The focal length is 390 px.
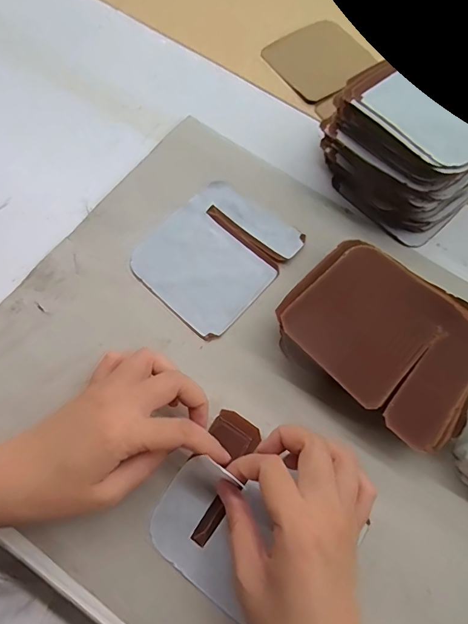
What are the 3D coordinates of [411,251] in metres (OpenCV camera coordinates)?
(0.165, -0.056, 0.367)

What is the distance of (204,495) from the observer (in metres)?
0.28

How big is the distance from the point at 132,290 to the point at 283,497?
203 mm

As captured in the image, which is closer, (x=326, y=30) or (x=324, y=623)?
(x=324, y=623)

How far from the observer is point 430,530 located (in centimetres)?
29.0

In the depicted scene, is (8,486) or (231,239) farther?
(231,239)

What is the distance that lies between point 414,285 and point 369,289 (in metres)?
0.04

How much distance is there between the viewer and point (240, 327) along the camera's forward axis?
1.093ft

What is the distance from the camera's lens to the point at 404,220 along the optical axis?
0.35 m

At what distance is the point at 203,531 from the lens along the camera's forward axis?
0.28 meters

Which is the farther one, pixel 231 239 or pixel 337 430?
pixel 231 239

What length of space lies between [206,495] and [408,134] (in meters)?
0.31

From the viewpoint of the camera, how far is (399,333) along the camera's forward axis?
30.2 cm

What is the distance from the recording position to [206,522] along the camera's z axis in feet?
0.92

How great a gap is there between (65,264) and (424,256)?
0.32 meters

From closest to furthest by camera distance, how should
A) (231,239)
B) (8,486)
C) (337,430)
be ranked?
1. (8,486)
2. (337,430)
3. (231,239)

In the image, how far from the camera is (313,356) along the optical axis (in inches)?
11.67

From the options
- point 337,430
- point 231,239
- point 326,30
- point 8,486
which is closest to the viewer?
point 8,486

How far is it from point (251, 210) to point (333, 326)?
13.9 cm

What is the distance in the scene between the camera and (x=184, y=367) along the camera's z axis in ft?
1.04

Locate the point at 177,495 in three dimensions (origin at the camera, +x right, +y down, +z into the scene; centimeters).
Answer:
(-4.0, 13.1, 28.3)

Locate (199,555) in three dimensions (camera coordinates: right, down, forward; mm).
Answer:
(-24, 168, 272)

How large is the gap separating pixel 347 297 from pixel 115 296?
0.629 ft
